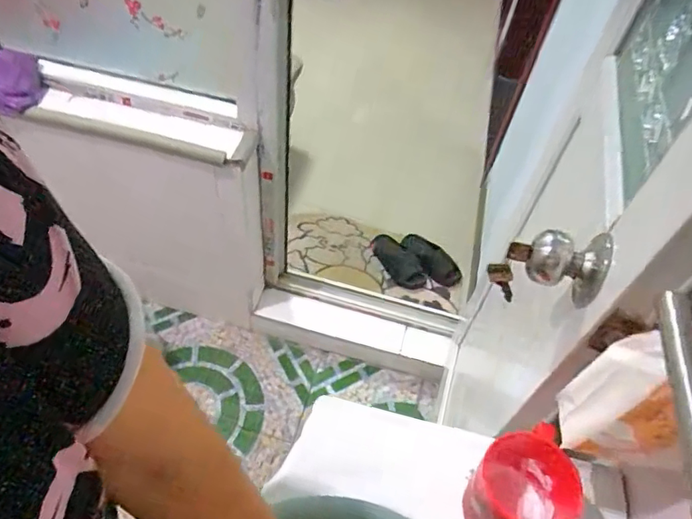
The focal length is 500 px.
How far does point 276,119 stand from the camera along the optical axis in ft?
3.593

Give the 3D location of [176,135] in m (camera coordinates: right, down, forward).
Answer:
(-0.363, -0.266, 1.064)

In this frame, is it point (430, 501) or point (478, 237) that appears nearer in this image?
point (430, 501)

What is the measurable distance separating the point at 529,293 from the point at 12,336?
127.6cm

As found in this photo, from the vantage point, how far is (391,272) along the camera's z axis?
176.8 cm

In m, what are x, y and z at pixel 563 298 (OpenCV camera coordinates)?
(0.545, 0.099, 1.291)

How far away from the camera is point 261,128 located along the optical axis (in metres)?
1.108

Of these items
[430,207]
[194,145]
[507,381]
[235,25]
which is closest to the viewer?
[235,25]

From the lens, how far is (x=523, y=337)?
1344 mm

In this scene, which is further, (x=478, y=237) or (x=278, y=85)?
(x=478, y=237)

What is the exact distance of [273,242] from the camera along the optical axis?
53.17 inches

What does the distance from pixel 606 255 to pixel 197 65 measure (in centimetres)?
89.3

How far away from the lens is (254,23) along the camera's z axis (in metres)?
0.919

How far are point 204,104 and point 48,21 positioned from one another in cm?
38.0

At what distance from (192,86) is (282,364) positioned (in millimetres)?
769

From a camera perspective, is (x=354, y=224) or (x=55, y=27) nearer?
(x=55, y=27)

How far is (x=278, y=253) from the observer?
4.548 ft

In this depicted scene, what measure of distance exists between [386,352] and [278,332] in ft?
1.015

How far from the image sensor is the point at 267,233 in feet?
4.361

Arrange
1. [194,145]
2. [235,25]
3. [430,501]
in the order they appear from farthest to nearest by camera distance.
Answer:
[194,145] → [235,25] → [430,501]

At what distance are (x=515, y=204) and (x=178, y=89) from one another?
86.4 cm

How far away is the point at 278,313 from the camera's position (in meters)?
1.415

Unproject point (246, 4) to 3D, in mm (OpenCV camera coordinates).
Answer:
(-177, -454, 889)
